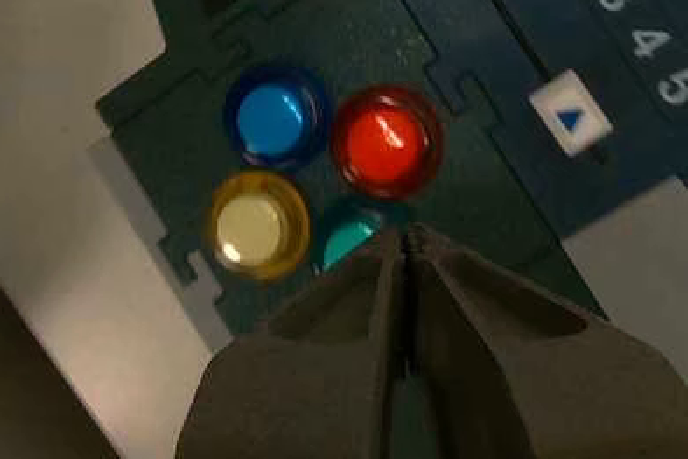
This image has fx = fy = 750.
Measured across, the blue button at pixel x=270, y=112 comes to 2 cm.
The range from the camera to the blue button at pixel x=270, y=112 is 21 cm.
